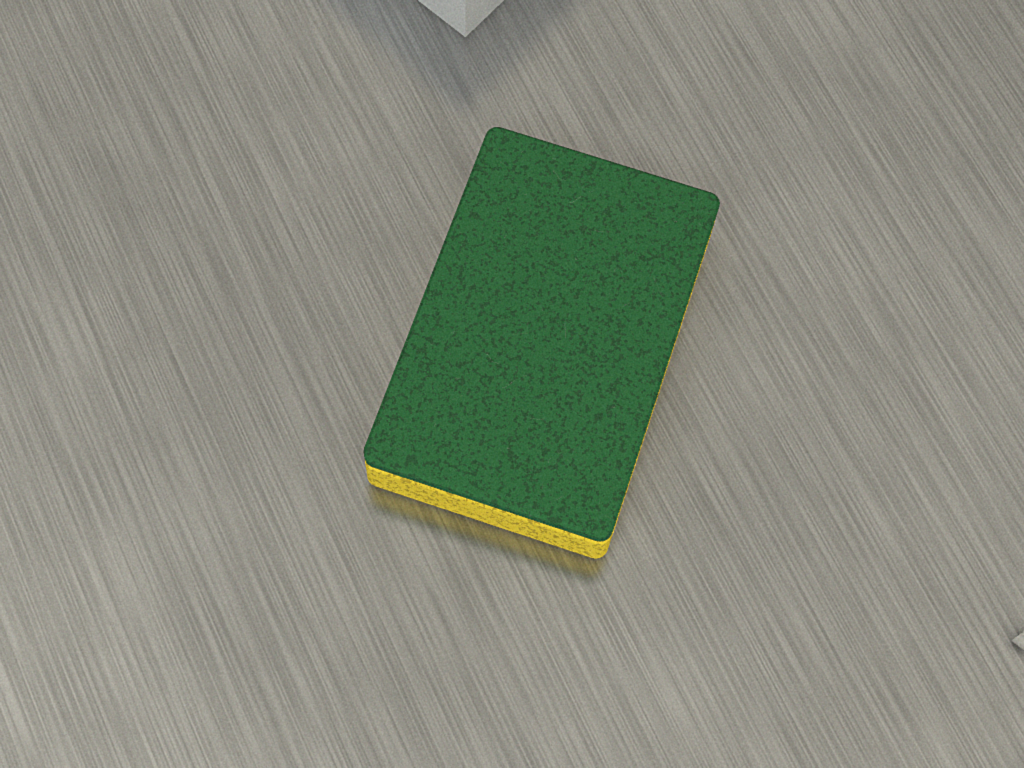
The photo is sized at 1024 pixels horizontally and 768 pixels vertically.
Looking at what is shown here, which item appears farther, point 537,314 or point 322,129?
point 322,129

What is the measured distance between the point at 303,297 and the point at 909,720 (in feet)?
0.722

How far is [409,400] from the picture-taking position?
1.704 ft

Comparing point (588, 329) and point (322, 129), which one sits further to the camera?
point (322, 129)

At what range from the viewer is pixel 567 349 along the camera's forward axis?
0.526m

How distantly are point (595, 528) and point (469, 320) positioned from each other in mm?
73

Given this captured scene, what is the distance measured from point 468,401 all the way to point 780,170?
13.6cm

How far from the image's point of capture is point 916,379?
55.2 centimetres

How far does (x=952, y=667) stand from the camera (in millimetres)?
520

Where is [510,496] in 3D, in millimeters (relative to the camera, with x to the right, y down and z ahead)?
(0, 32, 510)

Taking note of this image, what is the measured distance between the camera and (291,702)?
20.15 inches

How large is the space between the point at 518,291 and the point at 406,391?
45mm

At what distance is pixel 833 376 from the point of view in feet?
1.811

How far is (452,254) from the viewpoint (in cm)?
53.6

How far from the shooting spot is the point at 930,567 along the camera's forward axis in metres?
0.531

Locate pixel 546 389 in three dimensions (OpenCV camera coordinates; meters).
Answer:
(0.010, 0.002, 0.522)

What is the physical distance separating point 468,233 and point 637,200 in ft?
0.171

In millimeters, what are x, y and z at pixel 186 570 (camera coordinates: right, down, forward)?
(-95, 54, 525)

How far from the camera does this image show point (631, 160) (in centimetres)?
57.7

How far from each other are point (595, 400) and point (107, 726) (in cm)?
16.6
